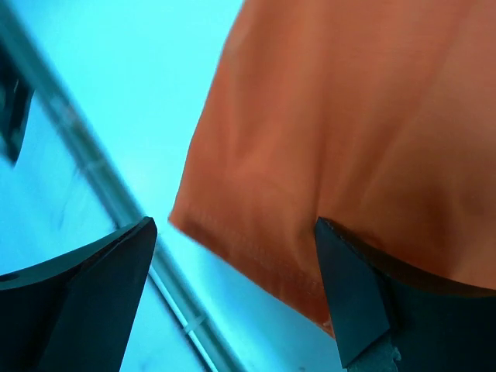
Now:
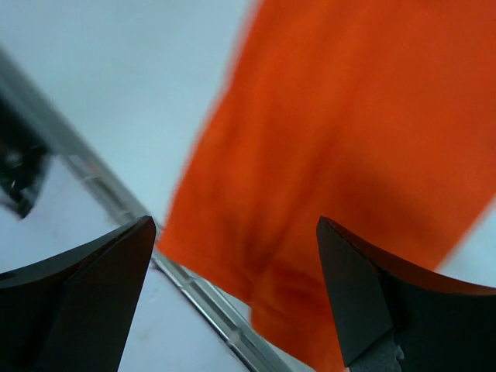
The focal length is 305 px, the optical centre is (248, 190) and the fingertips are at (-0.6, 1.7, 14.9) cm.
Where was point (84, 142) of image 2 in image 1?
[65, 88]
